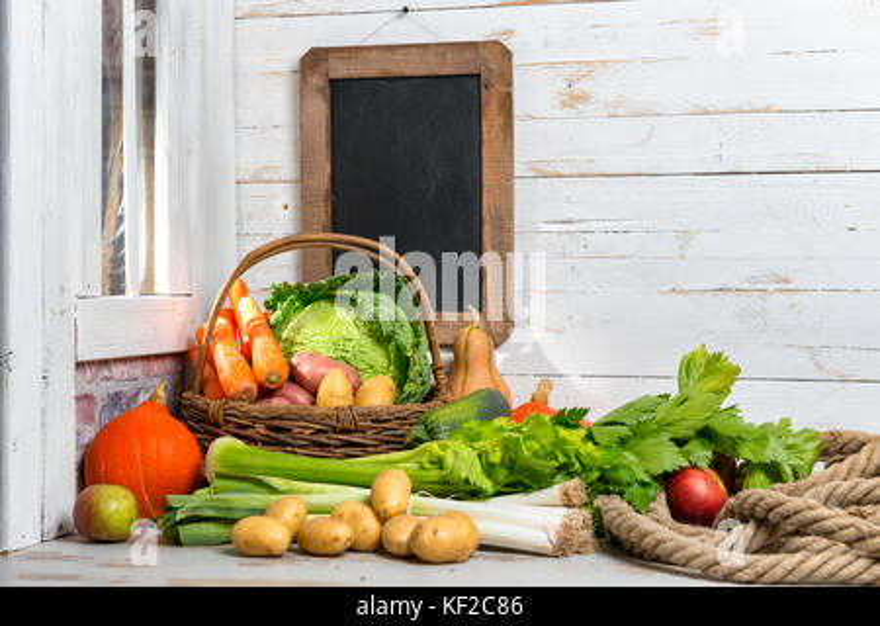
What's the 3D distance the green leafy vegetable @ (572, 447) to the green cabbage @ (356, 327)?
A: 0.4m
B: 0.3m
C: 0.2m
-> A
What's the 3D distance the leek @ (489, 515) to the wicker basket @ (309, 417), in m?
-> 0.3m
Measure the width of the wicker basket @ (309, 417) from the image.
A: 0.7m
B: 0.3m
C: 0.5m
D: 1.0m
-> B
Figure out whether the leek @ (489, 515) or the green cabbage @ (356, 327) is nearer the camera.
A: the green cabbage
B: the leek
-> B
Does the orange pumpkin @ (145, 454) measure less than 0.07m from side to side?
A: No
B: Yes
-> A
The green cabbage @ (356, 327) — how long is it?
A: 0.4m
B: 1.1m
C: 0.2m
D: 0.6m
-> C
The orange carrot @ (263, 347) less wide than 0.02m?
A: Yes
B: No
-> B
